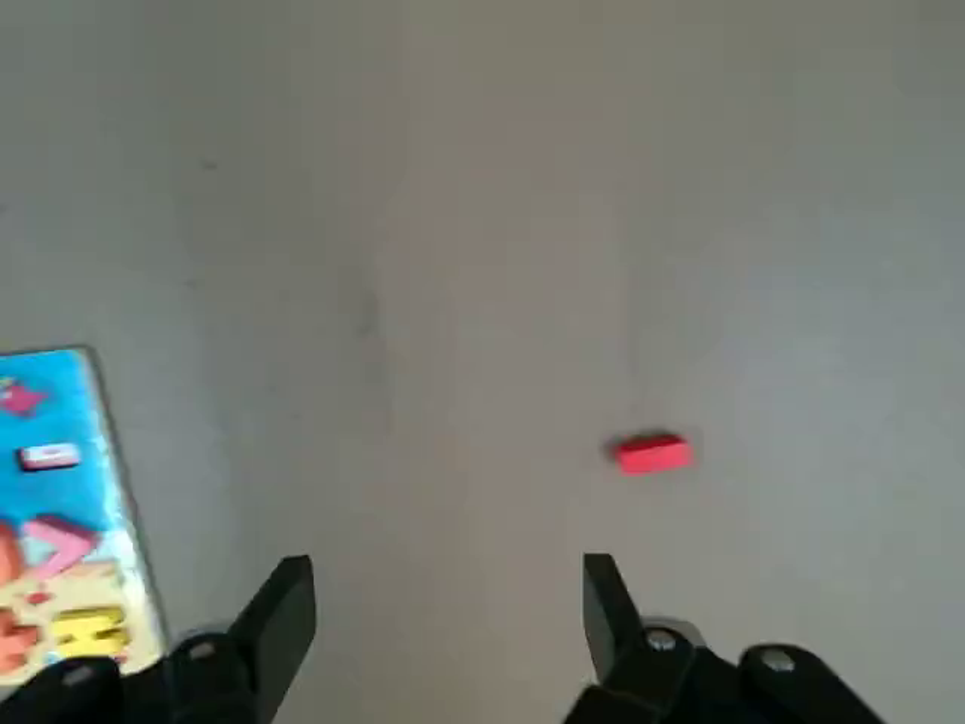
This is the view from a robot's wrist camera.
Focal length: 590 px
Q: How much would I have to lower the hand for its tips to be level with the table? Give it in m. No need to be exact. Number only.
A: 0.13
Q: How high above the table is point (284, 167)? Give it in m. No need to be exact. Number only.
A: 0.00
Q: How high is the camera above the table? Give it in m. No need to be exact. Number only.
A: 0.27
